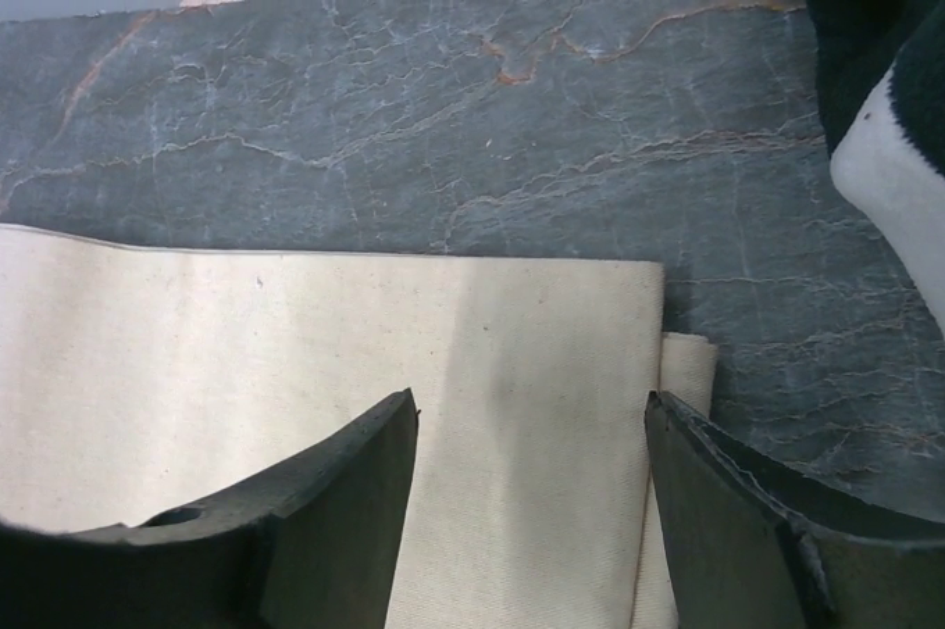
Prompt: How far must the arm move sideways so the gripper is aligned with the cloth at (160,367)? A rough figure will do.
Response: Left: 14 centimetres.

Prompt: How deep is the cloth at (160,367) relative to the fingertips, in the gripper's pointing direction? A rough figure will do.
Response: 5 centimetres.

